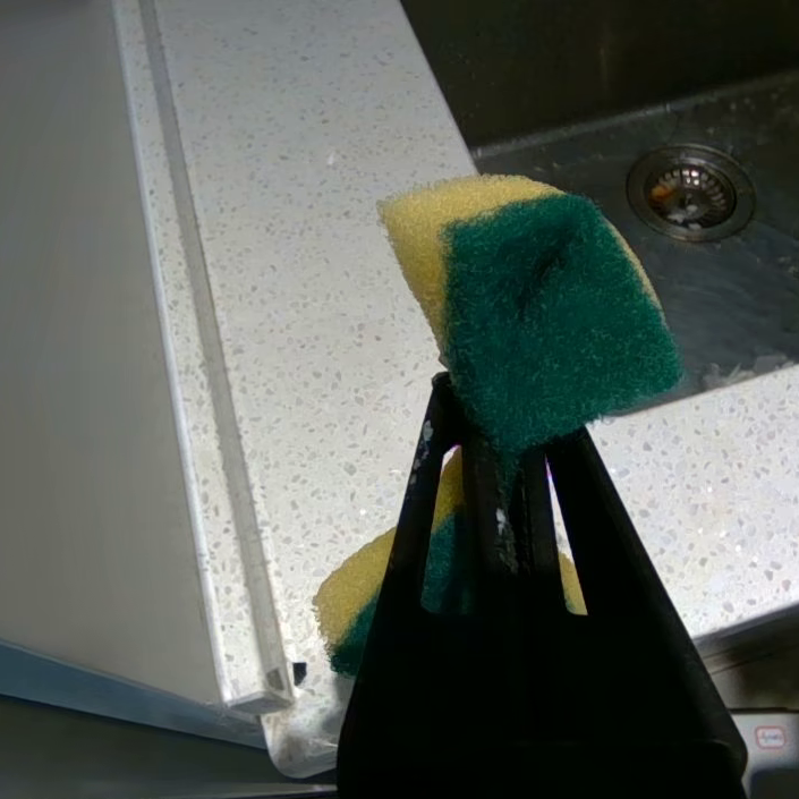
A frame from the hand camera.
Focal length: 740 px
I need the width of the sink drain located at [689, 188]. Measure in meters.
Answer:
0.118 m
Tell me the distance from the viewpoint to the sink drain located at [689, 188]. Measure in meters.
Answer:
0.696 m
